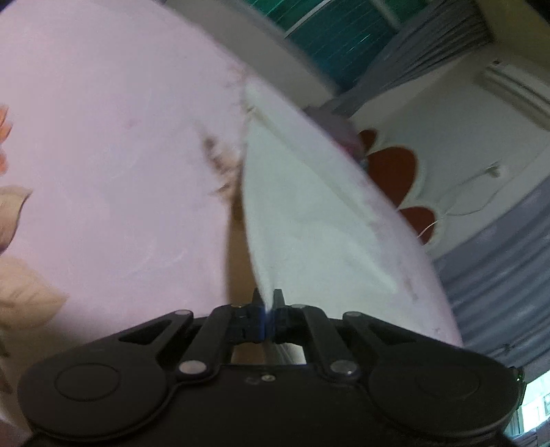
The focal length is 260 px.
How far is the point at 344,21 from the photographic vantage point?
59.40 inches

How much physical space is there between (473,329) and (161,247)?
1316mm

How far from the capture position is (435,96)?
1723 mm

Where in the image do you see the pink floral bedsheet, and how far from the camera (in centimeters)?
(102,171), 12.6 centimeters

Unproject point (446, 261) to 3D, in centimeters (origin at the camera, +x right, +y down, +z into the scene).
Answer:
(93.8, 14.1, 113.1)

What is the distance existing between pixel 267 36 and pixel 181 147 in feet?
6.641

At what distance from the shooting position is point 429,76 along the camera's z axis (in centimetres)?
175.7

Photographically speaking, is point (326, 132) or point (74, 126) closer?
point (74, 126)

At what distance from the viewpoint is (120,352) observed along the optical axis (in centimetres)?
5.9

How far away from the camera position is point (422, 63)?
161.9cm

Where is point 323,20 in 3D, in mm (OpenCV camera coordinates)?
(430, -1760, 1503)

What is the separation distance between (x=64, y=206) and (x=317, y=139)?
65.7 centimetres

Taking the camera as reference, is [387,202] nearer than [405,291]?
No

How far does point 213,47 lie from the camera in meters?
0.479

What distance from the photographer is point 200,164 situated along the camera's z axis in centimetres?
20.2

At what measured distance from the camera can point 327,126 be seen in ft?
5.652

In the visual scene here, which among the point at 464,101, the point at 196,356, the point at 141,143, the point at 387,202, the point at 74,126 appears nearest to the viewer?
the point at 196,356

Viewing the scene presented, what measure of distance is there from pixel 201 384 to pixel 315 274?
0.211 meters
